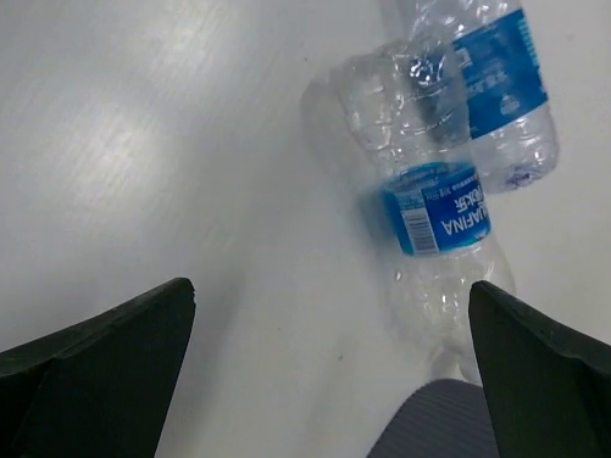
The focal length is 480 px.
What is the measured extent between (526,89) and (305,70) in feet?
0.478

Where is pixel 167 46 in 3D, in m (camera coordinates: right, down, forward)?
(-0.066, -0.088, 0.237)

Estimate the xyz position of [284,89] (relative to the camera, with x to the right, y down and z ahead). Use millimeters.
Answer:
(-11, -78, 270)

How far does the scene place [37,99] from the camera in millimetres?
212

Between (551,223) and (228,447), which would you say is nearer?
(228,447)

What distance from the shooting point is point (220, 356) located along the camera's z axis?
258mm

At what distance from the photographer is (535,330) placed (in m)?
0.096

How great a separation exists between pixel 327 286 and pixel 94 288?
12.7 centimetres

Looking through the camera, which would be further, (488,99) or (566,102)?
(566,102)

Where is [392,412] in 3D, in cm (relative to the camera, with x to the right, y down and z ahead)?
(5.9, 12.5, 32.1)

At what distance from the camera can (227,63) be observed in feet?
0.829

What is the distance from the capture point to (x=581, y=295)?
1.435ft

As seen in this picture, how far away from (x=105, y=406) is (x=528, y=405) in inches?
3.44

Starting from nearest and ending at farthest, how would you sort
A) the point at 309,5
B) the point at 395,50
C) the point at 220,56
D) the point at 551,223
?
the point at 220,56, the point at 309,5, the point at 395,50, the point at 551,223

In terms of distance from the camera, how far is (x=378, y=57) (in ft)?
0.986

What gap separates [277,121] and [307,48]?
48mm

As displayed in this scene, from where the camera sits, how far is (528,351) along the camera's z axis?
0.315 ft

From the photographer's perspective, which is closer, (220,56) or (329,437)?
(220,56)

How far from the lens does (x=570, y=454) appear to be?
0.254 ft

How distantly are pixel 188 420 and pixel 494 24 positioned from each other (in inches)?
11.59

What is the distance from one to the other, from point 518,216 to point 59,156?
1.076 ft

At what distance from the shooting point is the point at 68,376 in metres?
0.088

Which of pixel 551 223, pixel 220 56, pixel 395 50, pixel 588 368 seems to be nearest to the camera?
pixel 588 368
